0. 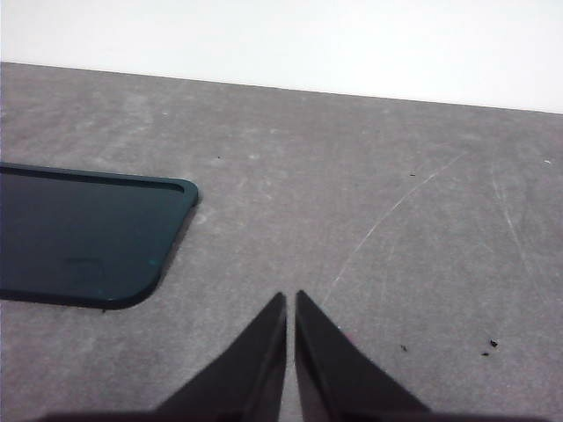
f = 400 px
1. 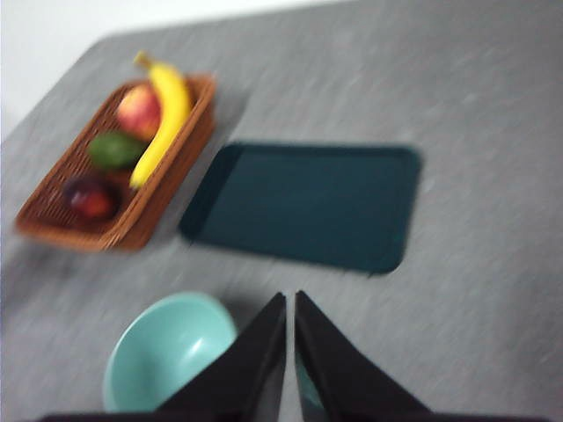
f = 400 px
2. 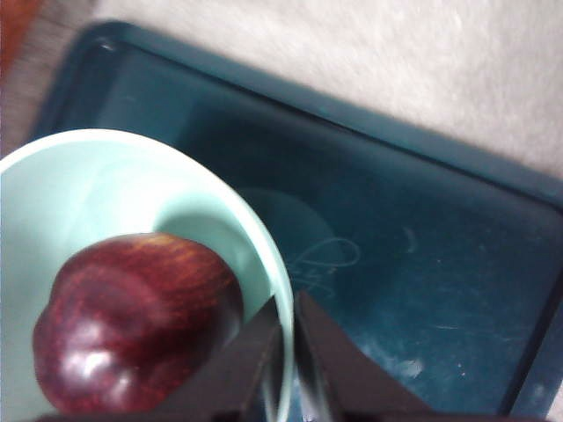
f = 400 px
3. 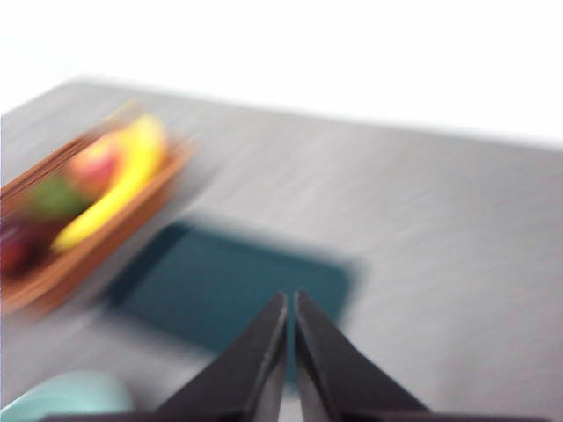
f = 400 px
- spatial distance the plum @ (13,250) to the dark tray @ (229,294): 24.6 cm
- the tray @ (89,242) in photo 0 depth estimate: 30.9 cm
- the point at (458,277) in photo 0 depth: 31.5 cm
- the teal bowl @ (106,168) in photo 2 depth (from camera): 13.7 cm
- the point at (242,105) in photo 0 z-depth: 60.8 cm
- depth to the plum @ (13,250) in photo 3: 44.5 cm
